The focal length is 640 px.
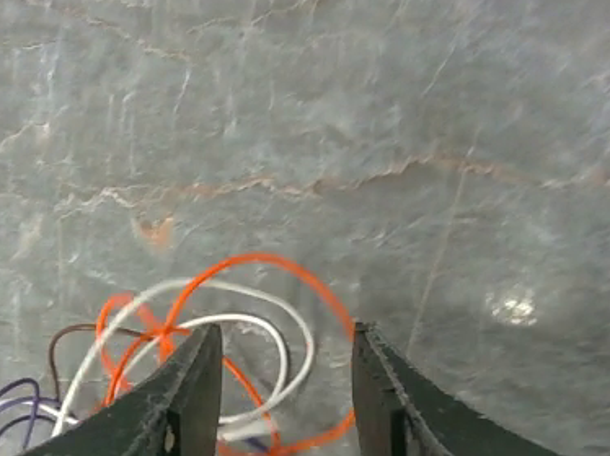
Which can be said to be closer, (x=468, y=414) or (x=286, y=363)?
(x=468, y=414)

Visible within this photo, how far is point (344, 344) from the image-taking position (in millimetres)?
185

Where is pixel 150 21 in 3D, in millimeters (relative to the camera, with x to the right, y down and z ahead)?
(-57, -76, 239)

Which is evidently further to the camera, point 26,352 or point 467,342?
point 26,352

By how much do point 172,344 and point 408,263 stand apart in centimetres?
9.4

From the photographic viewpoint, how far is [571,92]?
0.157 meters

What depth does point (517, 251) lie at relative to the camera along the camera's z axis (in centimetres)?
16.1

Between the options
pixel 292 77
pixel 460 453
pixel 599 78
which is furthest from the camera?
pixel 292 77

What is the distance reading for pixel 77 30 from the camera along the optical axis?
0.864 feet

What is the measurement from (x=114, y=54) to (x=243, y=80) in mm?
67

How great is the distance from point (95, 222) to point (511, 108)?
6.33 inches

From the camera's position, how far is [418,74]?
179 millimetres

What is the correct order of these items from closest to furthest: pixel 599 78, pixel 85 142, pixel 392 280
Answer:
pixel 599 78 < pixel 392 280 < pixel 85 142

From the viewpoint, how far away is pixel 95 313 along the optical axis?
245 millimetres

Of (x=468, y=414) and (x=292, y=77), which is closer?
(x=468, y=414)

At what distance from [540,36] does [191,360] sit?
117 mm

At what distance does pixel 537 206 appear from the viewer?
15.9cm

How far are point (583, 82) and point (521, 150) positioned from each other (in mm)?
21

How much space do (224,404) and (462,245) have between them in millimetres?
95

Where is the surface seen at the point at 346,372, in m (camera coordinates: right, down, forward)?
(0.012, 0.042, 0.184)

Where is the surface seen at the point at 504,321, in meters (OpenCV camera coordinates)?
(0.050, 0.024, 0.161)

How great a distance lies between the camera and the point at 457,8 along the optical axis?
0.574ft

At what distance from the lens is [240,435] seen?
0.203 meters
